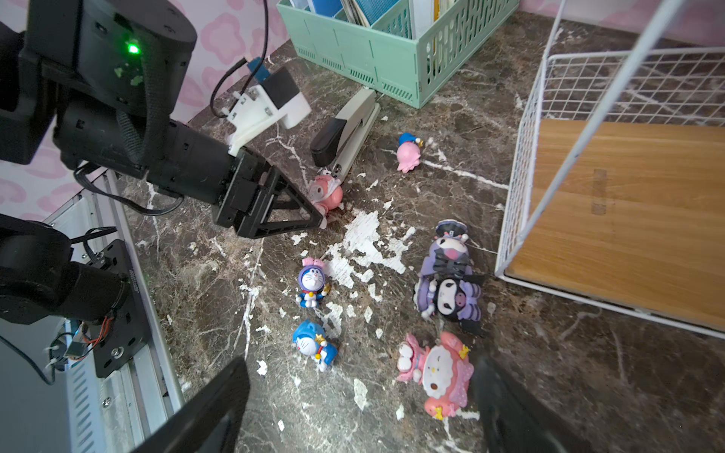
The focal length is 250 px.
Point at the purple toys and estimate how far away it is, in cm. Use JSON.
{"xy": [446, 275], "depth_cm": 24.4}
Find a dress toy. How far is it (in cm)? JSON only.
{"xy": [435, 373], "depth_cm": 19.9}
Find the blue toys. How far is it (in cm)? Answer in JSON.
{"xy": [312, 280], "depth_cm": 27.5}
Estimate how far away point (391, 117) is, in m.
0.388
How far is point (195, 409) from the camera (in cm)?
6.8
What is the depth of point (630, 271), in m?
0.216
